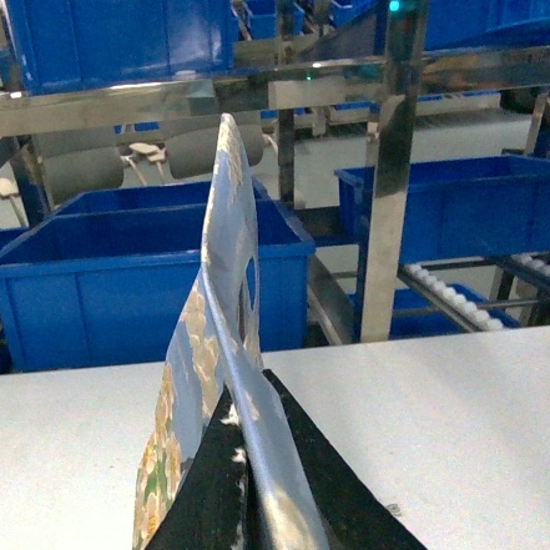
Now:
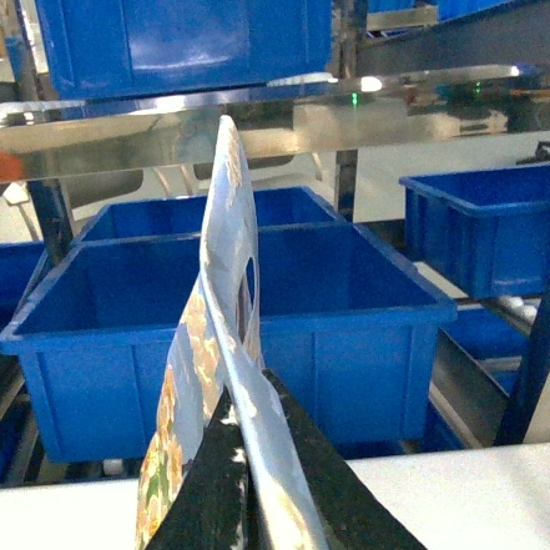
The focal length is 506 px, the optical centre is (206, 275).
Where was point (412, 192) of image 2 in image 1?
[342, 182]
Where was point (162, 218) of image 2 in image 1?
[131, 200]
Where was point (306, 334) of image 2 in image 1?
hidden
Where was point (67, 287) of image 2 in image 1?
[38, 246]
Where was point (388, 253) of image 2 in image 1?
[287, 217]
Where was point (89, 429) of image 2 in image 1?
[46, 343]
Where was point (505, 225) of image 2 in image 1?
hidden
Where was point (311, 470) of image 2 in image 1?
on the gripper
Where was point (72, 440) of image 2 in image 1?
[34, 353]
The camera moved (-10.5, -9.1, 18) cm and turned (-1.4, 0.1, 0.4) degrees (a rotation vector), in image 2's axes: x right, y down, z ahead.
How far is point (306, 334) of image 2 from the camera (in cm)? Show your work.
Match in image 1: hidden, so can't triangulate
Estimated depth ≈ 51.3 cm
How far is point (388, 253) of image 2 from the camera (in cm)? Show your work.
Match in image 1: (287, 217)
Lens distortion: small
Without the rotation = (287, 217) rotated by (1.4, -0.1, -0.4) degrees = (286, 204)
Disparity in x = 286 - 388 = -102 px
Pixels from centre = 286 - 206 = 80 px
Depth = (focal length * move right - pixels from centre * move ahead) / disparity = (506 * (-10.5) - 80 * 18) / (-102) = (-5313 - 1440) / (-102) = -6753 / (-102) = 66.2 cm
